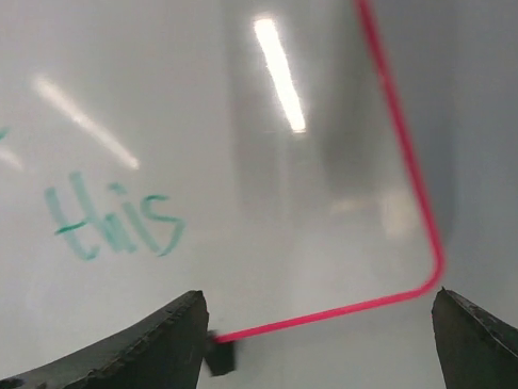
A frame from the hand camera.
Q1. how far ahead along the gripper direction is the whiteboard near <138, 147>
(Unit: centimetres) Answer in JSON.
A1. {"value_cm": 12}

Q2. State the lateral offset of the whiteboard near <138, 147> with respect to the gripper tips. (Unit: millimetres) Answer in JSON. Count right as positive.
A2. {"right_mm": -102}

